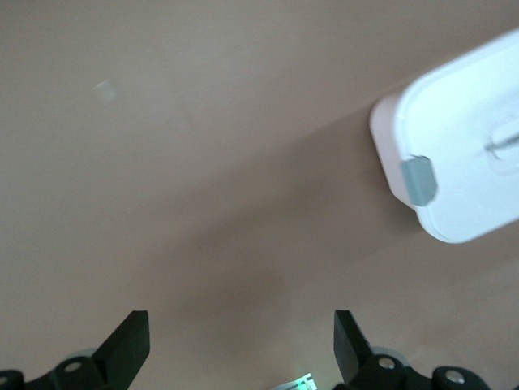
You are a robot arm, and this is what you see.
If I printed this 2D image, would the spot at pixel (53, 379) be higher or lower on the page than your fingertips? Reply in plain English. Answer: The spot at pixel (53, 379) is lower in the 2D image.
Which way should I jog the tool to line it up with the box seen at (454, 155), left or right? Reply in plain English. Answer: Right, no doubt.
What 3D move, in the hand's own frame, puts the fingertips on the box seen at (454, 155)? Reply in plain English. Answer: Move the gripper 25.7 cm to the right, 9.6 cm up and 24.7 cm forward.
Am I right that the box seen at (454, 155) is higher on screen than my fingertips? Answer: Yes.
